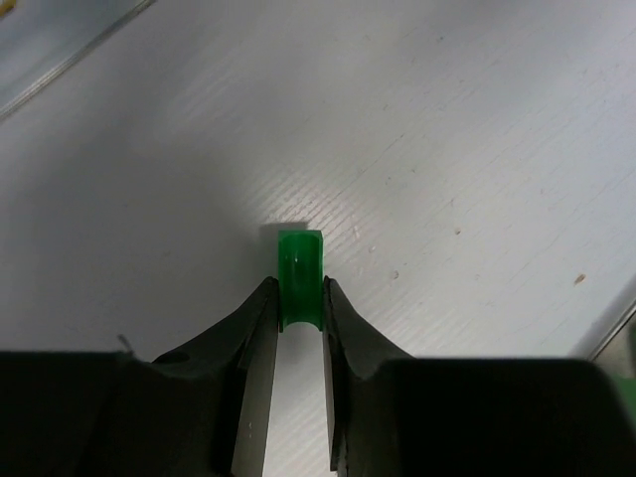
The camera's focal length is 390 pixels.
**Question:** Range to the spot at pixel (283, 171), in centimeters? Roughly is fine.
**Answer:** Seen from the camera, the spot at pixel (283, 171) lies at a depth of 15 cm.

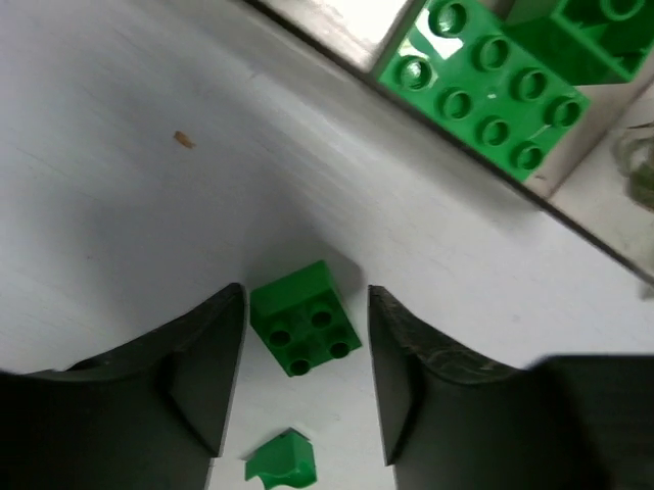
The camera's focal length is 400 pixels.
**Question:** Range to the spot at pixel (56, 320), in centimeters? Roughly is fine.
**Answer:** Seen from the camera, the spot at pixel (56, 320) lies at a depth of 15 cm.

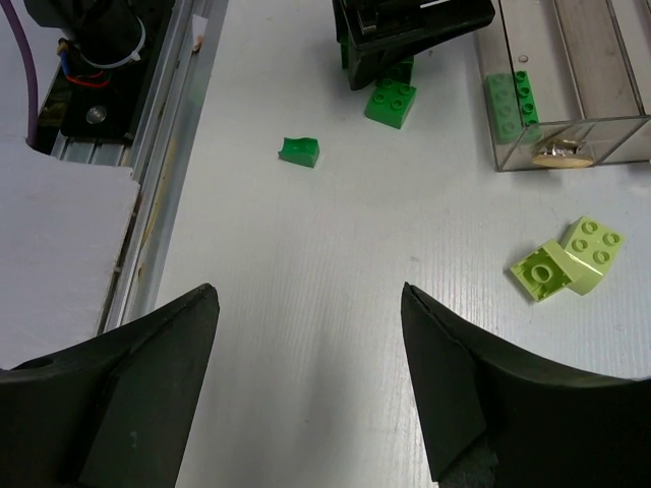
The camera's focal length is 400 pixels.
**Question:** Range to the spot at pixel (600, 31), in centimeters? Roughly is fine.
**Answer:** Seen from the camera, the spot at pixel (600, 31) lies at a depth of 35 cm.

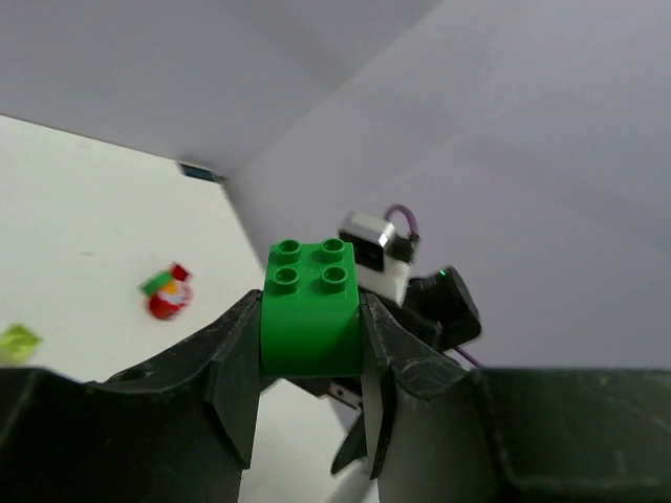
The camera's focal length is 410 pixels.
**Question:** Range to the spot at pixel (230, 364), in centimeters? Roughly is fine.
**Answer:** Seen from the camera, the spot at pixel (230, 364) lies at a depth of 9 cm.

